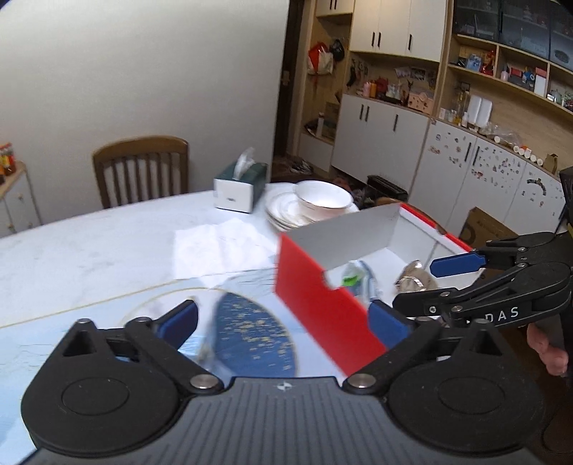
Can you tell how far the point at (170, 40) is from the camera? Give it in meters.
Around 0.839 m.
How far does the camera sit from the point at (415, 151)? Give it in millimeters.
I'd say 1855 mm.
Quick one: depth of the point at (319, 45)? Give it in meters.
Roughly 2.438 m from the viewpoint.
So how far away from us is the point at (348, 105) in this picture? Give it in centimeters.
232.2 cm from the camera.
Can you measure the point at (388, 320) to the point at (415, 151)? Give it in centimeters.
It comes to 213.2 cm.
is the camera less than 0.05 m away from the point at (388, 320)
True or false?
False
